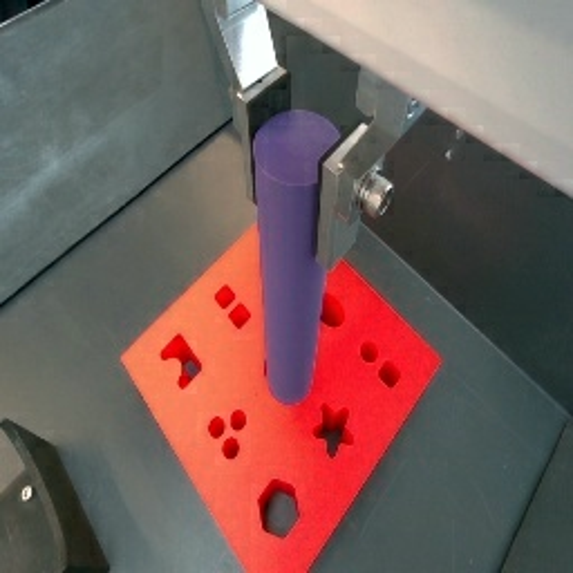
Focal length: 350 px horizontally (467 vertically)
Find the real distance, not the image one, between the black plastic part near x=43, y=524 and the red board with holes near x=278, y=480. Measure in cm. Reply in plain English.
Straight-line distance, the black plastic part near x=43, y=524 to the red board with holes near x=278, y=480: 23.0 centimeters.

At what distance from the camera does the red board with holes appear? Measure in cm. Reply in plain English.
From the lens, the red board with holes is about 29.7 centimeters away.

